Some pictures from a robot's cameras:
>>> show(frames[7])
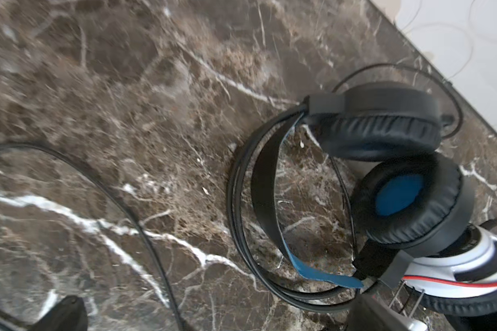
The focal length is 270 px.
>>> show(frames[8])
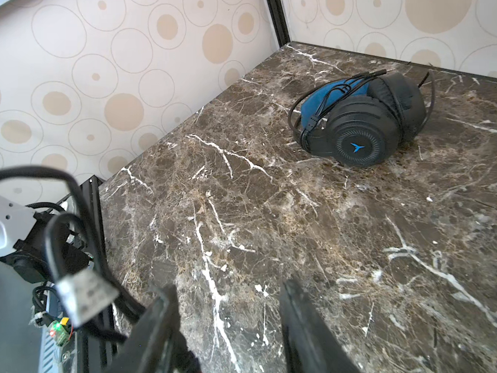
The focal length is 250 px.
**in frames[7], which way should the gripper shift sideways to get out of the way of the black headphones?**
left

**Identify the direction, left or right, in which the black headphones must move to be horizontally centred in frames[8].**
left

